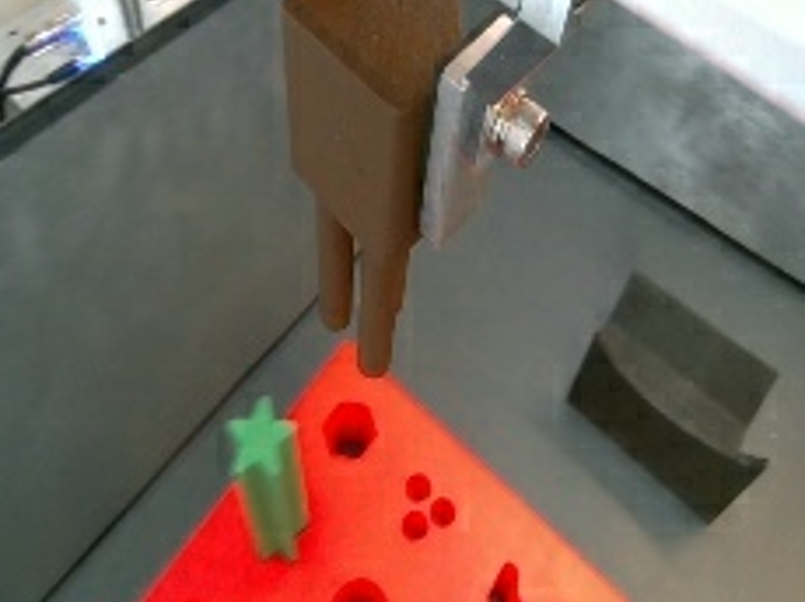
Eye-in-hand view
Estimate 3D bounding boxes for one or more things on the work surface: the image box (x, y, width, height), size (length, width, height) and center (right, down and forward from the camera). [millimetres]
black curved block: [570, 276, 207, 246], [118, 110, 65], [216, 36, 461] mm

